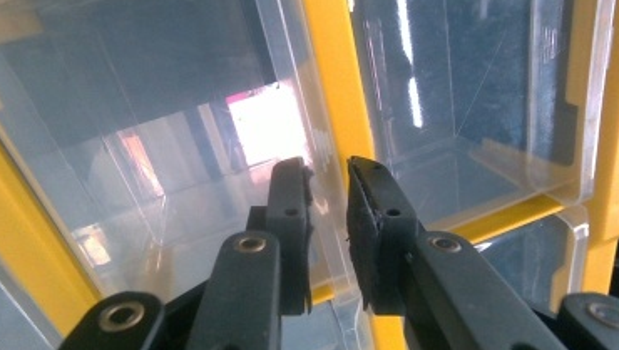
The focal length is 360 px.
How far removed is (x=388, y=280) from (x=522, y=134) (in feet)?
0.330

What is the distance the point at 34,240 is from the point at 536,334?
10.9 cm

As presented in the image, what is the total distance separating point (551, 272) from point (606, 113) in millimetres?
73

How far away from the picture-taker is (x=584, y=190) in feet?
0.455

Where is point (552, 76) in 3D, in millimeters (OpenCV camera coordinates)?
(86, -35, 131)

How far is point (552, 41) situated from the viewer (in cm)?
12.6

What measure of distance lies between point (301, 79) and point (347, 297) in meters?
0.066

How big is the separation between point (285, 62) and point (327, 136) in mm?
21

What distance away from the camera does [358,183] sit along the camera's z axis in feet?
0.284

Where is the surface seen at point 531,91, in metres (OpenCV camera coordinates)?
(0.082, -0.031, 0.136)

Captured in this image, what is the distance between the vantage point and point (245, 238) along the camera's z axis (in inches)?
2.64

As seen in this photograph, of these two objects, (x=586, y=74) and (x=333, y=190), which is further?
(x=586, y=74)

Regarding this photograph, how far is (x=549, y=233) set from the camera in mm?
150

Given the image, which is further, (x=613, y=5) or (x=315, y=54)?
(x=613, y=5)

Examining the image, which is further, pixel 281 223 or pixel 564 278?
pixel 564 278

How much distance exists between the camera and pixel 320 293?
4.75 inches

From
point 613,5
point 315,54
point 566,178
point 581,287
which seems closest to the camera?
point 315,54

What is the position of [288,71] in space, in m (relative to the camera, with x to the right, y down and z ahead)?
(-0.005, -0.025, 0.085)

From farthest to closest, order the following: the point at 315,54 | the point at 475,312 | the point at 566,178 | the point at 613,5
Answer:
the point at 566,178 > the point at 613,5 > the point at 315,54 > the point at 475,312

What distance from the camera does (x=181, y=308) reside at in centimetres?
6.0

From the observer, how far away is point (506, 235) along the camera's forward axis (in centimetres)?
14.4

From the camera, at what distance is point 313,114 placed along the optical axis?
8.9cm
